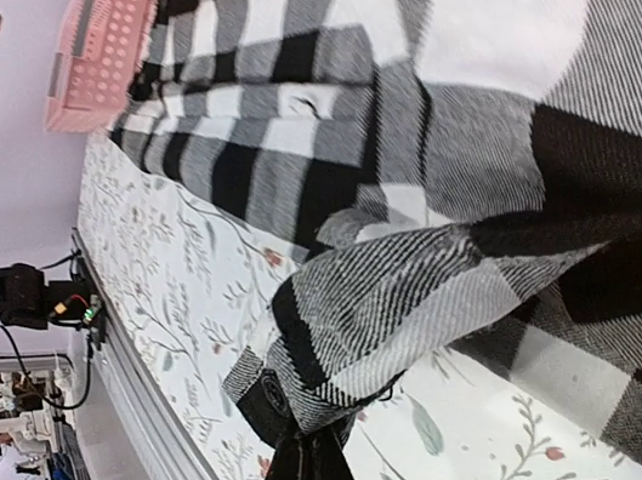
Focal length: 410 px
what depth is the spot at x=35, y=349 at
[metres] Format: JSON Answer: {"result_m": 0.712}
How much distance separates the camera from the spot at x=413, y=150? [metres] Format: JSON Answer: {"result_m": 0.133}
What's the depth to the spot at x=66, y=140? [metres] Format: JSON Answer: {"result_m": 0.646}
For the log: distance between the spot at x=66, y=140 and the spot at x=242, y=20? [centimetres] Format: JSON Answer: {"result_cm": 59.1}
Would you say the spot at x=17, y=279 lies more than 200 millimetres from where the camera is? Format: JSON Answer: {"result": true}
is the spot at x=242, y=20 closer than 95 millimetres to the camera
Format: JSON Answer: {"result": false}
